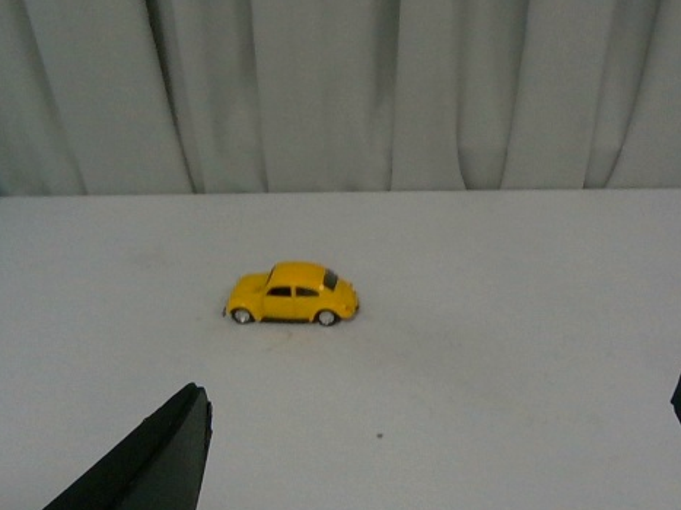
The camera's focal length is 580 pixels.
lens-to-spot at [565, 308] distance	54.1 cm
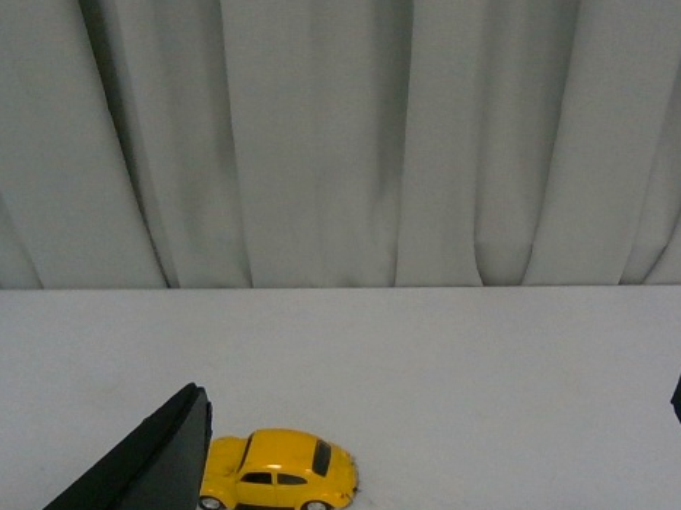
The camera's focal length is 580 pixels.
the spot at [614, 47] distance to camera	42.5 cm
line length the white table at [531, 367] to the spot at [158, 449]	44.5 cm
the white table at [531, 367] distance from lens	48.1 cm
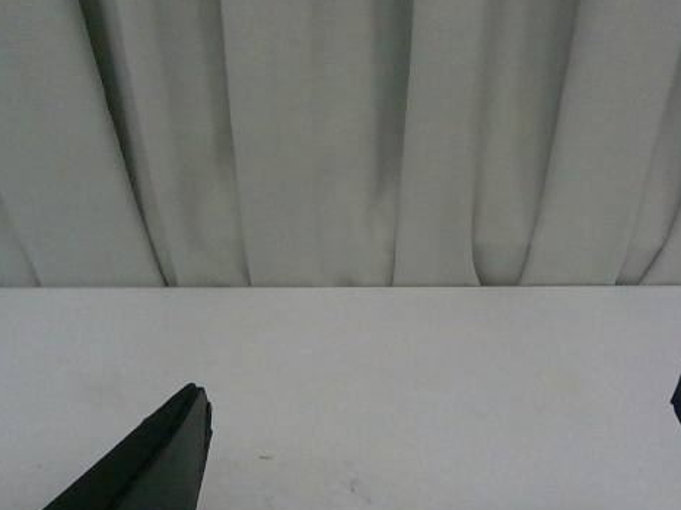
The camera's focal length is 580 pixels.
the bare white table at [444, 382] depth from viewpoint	47.2 cm
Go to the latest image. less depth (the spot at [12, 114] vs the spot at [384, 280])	The spot at [12, 114]
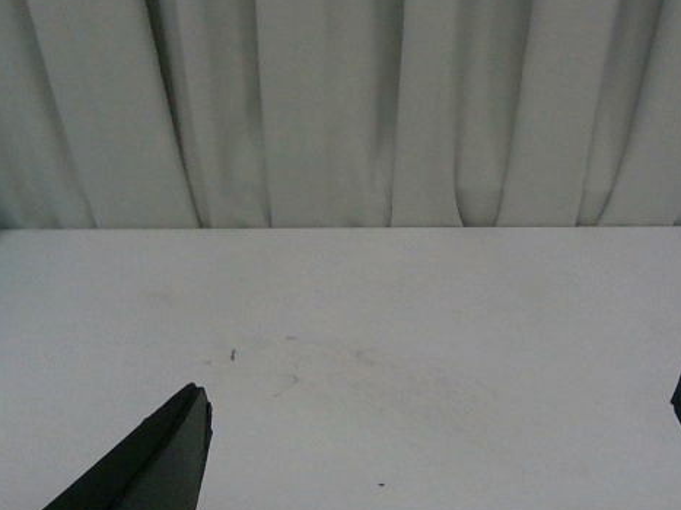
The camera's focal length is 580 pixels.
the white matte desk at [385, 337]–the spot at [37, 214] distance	43.9 cm
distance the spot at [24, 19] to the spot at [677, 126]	64.3 cm
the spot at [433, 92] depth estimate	55.8 cm
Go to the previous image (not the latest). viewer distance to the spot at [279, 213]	53.6 cm
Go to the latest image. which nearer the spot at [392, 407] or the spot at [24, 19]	The spot at [392, 407]
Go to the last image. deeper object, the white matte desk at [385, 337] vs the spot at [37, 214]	The spot at [37, 214]
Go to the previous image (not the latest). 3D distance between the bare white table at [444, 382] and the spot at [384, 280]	14.6 cm
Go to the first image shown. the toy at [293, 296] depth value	48.1 cm
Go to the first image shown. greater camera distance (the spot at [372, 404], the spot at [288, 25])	The spot at [288, 25]
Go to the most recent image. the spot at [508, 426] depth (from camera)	42.8 cm
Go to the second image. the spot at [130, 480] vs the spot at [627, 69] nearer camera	The spot at [130, 480]
